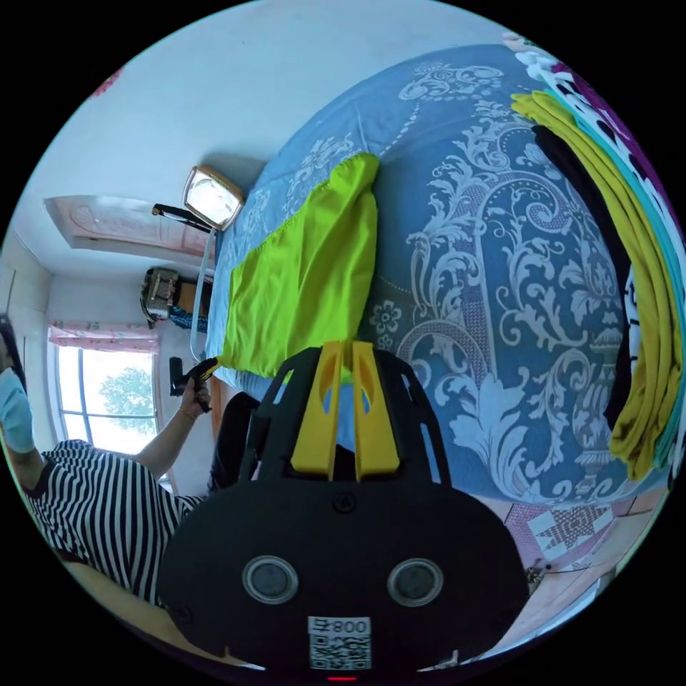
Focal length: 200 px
Say how far pixel (209, 445) is from pixel (189, 215). Give it in inches. Tell me briefly. Roughly 134.9 inches in a straight line.
Taking pixel (189, 215) as the reference, how far behind it is pixel (171, 279) in depth? Give it in inches. Tell me briefly. Something like 31.8 inches.
From this vantage point, how far off is pixel (209, 445)? Give it in inches. Tell me briefly. The depth is 108.9 inches.
Can you tell if pixel (222, 195) is more than 15 inches away from the camera? Yes
what is distance of pixel (374, 252) to the camera
Give it in inches. Tell me briefly. Pixel (374, 252) sits about 9.2 inches away.
If I drew a straight line from pixel (222, 195) to pixel (374, 252), how long would it be? Give it in inches. Tell me briefly. It comes to 43.8 inches.
Estimate depth: pixel (232, 359). Give it in inches. Tell me briefly. Looks like 21.2 inches.
